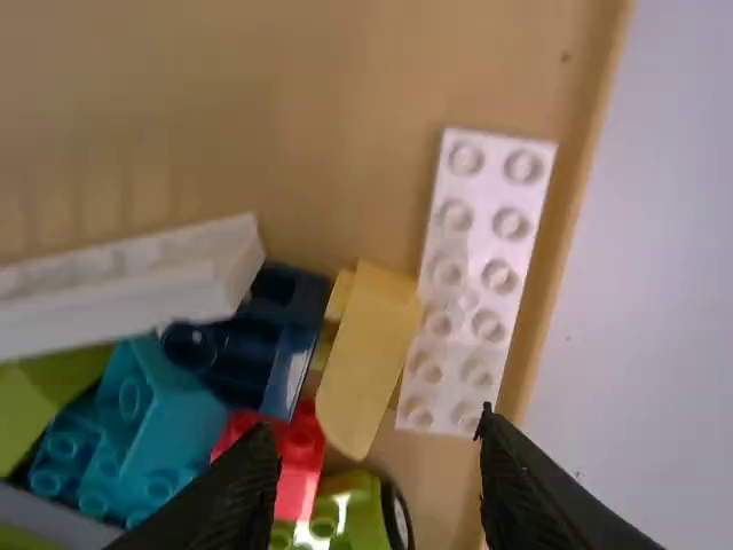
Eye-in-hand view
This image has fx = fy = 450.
Input: Estimate how far the long white studded plate at pixel column 478, row 281 sits to the left or right of the gripper tips. Measure in inches.
Output: Around 1.2 in to the right.
Input: What advance is still needed to bring the fingertips level with the yellow sloped brick at pixel column 367, row 363? Measure in inches.
Output: About 1.1 in, forward only.
Input: What distance is the long white studded plate at pixel column 478, row 281 from the camera at? Measure in inches.
Output: That's 5.3 in.
Input: in gripper-cam coordinates, is the long white studded plate at pixel column 478, row 281 an up move or a down move?
Output: Up.
